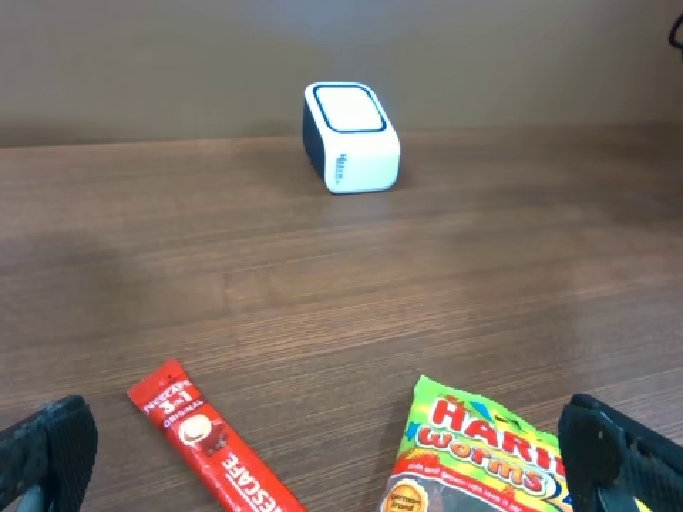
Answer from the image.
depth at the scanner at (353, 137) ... 19.4 in
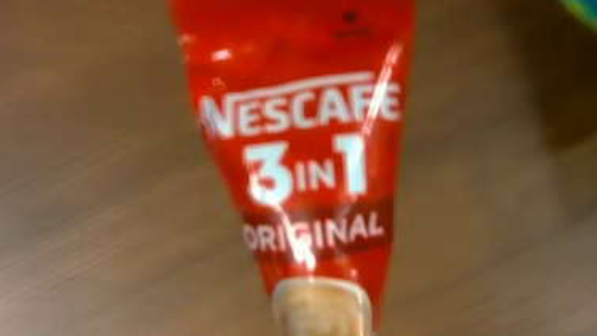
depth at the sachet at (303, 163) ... 2.8 in
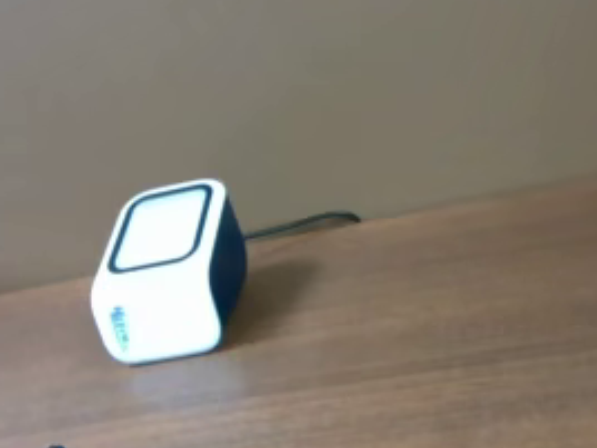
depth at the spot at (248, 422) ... 17.3 in
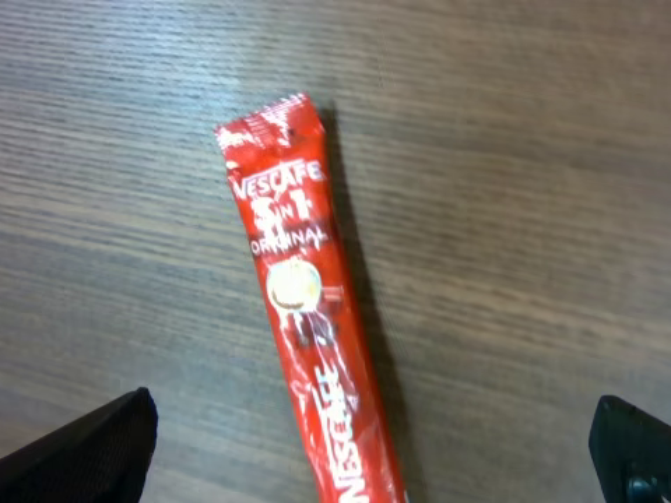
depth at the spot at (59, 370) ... 7.2 in
